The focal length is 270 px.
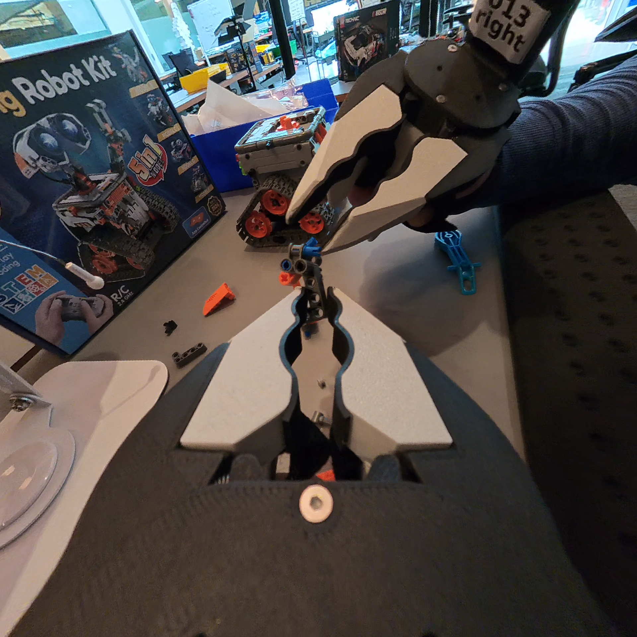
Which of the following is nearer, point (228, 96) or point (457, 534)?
point (457, 534)

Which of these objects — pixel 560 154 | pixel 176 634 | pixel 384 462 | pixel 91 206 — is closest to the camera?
pixel 176 634

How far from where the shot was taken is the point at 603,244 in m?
0.22

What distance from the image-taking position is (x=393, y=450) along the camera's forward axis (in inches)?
2.46

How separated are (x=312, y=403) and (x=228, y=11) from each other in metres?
5.96

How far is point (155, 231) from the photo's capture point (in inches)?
14.43

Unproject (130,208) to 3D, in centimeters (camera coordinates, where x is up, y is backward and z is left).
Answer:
(13.8, -33.5, 23.6)

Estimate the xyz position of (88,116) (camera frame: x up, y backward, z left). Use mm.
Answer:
(217, -288, 248)

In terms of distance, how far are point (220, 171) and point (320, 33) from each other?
5.19 m

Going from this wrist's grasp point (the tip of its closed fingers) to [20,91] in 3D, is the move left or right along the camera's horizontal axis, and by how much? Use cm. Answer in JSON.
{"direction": "left", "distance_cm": 27.2}

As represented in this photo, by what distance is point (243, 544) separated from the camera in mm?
44

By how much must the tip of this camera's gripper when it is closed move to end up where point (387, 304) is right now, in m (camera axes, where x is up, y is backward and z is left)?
(-0.002, -0.104, -0.066)

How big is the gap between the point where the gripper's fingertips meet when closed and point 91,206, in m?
0.32

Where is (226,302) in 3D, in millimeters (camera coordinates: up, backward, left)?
(18, -311, 107)

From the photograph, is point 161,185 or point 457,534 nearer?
point 457,534

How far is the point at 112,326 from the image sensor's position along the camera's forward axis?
12.91 inches

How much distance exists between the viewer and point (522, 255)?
23.3 centimetres

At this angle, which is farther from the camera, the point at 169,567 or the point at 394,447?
the point at 394,447

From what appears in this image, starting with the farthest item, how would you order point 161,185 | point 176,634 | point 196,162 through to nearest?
1. point 196,162
2. point 161,185
3. point 176,634

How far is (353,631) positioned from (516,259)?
0.913 feet

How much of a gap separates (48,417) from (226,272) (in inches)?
8.85

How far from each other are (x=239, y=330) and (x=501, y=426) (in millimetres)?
232

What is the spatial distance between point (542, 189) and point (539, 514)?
31.5 cm

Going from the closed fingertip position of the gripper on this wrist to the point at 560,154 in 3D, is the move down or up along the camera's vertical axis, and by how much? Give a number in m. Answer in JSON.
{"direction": "up", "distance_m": 0.128}

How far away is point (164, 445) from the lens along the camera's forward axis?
6.3cm

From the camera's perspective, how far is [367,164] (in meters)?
0.18

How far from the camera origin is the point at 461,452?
0.06m
